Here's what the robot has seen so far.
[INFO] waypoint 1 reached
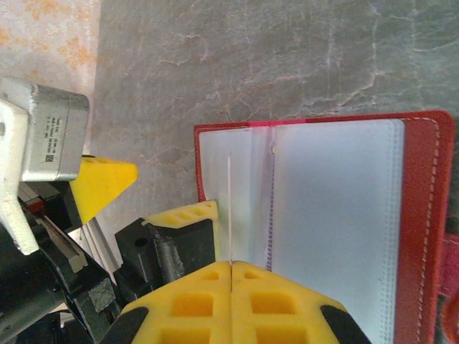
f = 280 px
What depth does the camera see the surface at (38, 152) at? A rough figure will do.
5 inches
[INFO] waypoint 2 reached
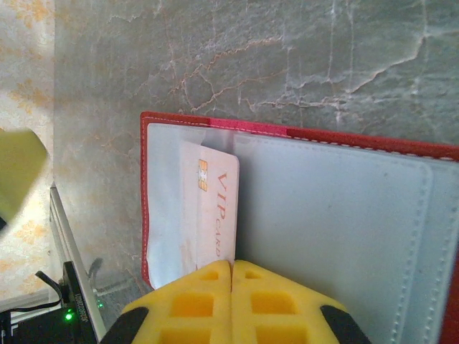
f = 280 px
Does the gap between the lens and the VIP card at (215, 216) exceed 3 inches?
yes
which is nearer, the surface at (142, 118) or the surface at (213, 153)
the surface at (213, 153)
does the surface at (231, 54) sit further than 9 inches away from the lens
no
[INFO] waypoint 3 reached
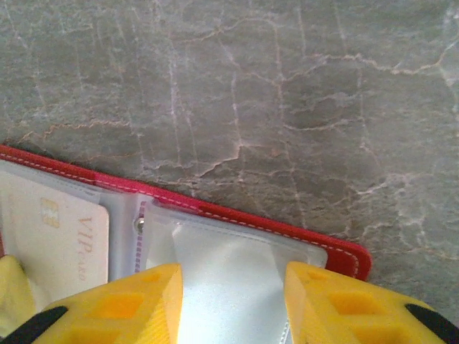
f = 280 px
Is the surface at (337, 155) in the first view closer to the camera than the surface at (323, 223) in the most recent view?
no
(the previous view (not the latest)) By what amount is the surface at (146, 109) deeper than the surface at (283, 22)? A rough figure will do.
3 inches
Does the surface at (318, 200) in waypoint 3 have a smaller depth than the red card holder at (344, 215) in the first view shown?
yes
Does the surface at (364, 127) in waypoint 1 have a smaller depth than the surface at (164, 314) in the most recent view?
no
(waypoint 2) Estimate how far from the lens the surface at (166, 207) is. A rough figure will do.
6 inches
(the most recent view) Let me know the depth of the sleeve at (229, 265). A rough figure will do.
4 inches
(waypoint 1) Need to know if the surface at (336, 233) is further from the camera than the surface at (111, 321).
no
